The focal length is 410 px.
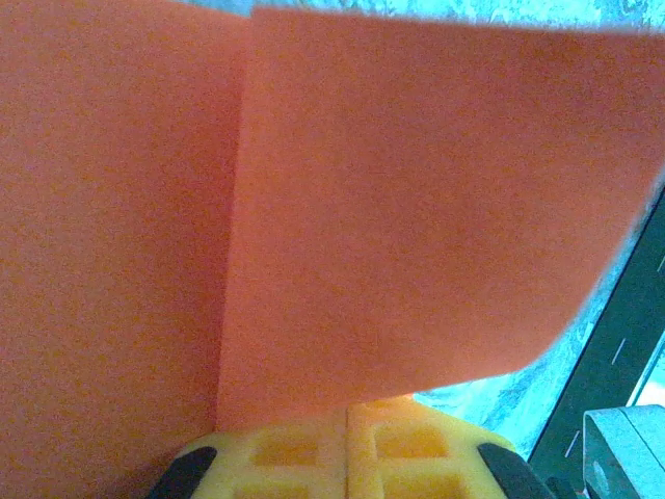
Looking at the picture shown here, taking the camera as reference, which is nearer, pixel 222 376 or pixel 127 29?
pixel 127 29

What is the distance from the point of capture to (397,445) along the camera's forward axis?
0.225 ft

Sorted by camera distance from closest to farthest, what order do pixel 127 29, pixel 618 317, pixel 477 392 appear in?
pixel 127 29
pixel 477 392
pixel 618 317

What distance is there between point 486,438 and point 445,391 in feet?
0.261

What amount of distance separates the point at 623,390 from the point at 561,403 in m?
0.045

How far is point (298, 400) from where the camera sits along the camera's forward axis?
0.211 ft

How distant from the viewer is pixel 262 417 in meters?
0.065

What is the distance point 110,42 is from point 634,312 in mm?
379

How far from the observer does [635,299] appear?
0.315 meters

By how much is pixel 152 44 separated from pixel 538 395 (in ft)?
0.963

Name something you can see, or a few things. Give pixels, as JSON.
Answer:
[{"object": "paper", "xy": [395, 208]}]

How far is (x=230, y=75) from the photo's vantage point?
46mm

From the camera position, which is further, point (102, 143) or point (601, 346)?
point (601, 346)

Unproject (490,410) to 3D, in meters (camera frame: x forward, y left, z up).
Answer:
(0.192, -0.073, -0.076)

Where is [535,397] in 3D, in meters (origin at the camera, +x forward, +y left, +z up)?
(0.259, -0.127, -0.094)

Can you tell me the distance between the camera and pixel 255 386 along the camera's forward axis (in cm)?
6.1

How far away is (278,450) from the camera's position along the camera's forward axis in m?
0.064

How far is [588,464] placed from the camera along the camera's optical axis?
0.139m
